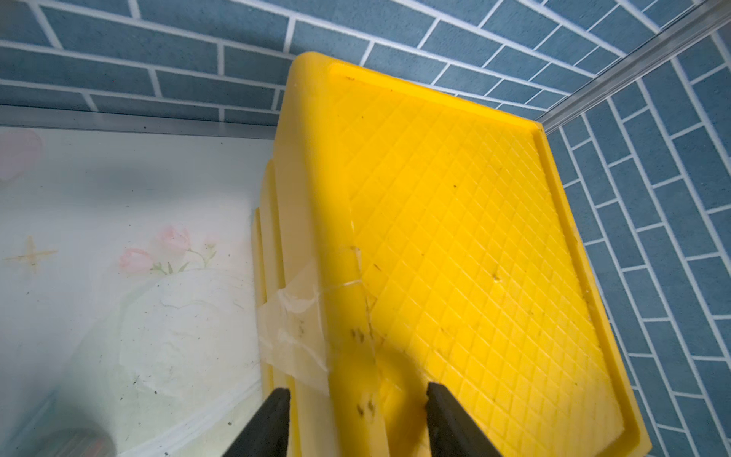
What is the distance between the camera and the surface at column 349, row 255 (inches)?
Depth: 3.6in.
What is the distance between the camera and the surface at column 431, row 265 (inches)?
Depth: 4.5in.
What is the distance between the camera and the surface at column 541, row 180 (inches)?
Depth: 6.9in.
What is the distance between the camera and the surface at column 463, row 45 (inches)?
Depth: 12.7in.
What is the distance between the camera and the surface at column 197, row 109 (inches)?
Depth: 12.3in.
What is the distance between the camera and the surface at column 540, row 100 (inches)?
Depth: 19.8in.
